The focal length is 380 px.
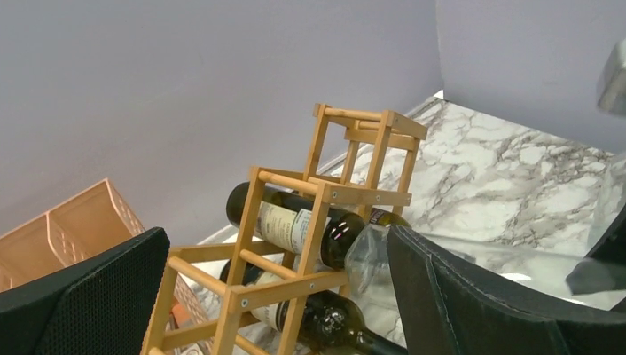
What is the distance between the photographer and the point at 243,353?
0.549 meters

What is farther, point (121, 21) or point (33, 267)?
point (121, 21)

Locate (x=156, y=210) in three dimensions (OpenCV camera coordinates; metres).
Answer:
(-0.287, 0.061, 0.688)

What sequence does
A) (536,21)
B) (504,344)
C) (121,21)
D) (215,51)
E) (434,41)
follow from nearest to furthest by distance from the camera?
(504,344)
(121,21)
(215,51)
(536,21)
(434,41)

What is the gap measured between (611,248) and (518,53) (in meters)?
0.634

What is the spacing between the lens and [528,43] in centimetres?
74.5

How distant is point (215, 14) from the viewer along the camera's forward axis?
1.999 ft

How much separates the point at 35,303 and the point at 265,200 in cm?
44.8

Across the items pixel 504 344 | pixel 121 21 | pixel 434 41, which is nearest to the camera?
pixel 504 344

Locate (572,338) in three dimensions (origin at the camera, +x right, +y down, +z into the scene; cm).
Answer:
(3.6, 2.2, 5.4)

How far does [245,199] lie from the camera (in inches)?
20.56

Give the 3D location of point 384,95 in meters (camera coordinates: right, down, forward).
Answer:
(0.162, -0.187, 0.890)

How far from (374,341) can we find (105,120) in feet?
1.637

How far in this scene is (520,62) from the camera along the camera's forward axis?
2.554ft

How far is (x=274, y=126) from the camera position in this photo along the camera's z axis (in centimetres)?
75.6

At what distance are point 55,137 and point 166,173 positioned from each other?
179 mm

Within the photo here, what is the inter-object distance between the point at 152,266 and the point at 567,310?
11.9 cm

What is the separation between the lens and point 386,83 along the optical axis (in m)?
0.877

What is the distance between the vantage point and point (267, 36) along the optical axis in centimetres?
67.4

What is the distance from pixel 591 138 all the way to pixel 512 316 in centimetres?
82.8

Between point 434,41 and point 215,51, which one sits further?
point 434,41

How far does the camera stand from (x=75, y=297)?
3.25 inches
